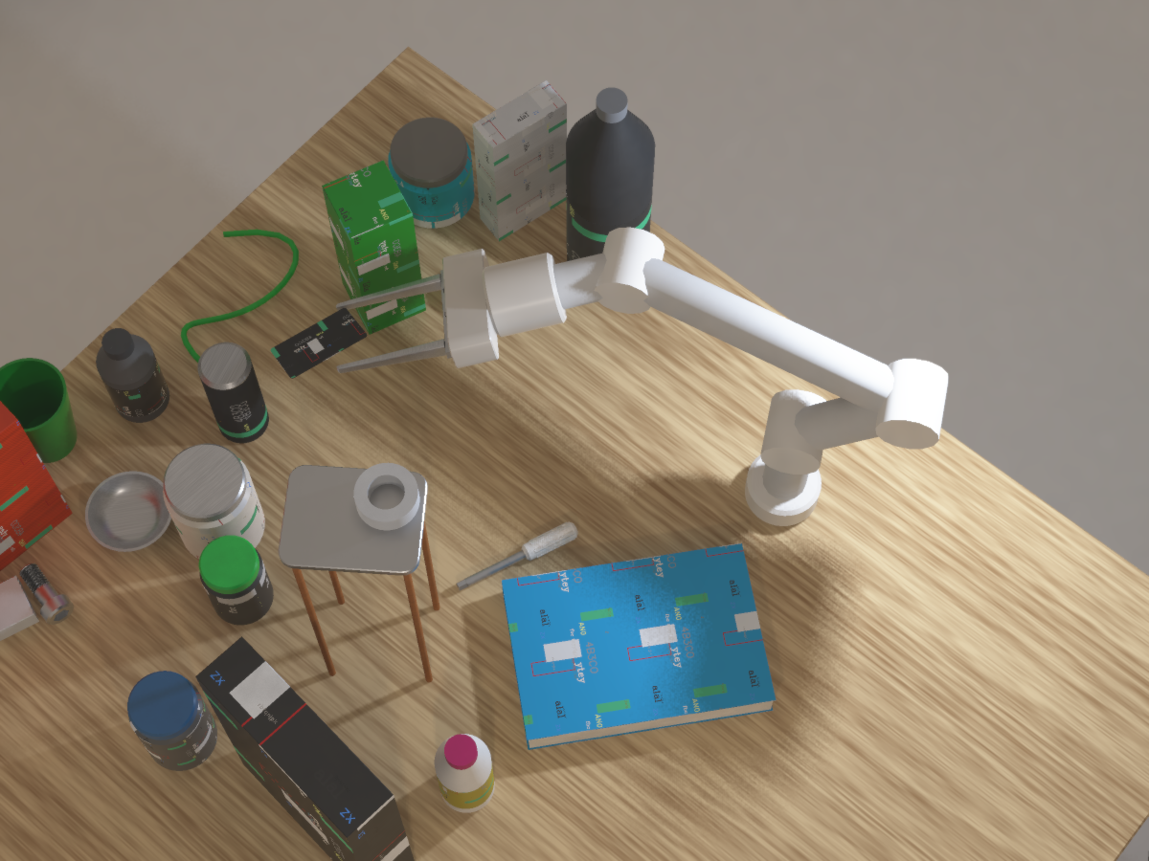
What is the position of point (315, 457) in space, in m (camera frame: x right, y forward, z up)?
(-0.269, 2.074, -0.028)

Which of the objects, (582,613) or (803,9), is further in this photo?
(803,9)

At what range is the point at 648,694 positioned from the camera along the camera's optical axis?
1930mm

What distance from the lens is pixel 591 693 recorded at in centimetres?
193.0

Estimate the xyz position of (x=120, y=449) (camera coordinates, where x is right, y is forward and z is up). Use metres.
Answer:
(-0.473, 2.078, -0.019)

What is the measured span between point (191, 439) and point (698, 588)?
0.553m

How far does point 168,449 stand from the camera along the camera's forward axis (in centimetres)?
207.8

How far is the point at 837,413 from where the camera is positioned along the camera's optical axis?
1.856 metres

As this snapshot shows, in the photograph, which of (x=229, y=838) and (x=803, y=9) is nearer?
(x=229, y=838)

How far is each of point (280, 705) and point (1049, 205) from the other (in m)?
1.891

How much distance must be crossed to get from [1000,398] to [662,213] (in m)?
0.602

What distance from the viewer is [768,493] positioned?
201.9 cm

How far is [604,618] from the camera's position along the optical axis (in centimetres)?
196.3

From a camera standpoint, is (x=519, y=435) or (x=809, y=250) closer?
(x=519, y=435)

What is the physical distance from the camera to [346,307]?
198.2cm

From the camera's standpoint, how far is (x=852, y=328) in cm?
307.3

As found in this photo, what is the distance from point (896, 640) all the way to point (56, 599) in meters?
0.834
